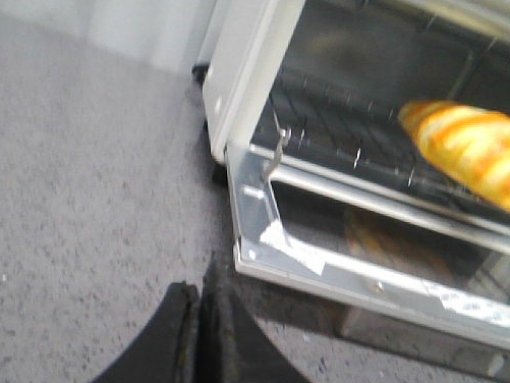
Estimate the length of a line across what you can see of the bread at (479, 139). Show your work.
Physical size ≈ 6.1 cm
Endpoints: (454, 179), (497, 112)
Apparent size = sqrt((497 - 454)^2 + (179 - 112)^2) = 80 px
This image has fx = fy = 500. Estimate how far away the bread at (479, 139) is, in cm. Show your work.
Distance = focal length * physical size / apparent size = 500 * 6.1 / 80 = 38.1 cm
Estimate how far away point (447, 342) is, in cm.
28.4
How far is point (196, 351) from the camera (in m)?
0.107
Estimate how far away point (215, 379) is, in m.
0.087
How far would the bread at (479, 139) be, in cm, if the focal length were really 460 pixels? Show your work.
Distance = focal length * physical size / apparent size = 460 * 6.1 / 80 = 35.1 cm
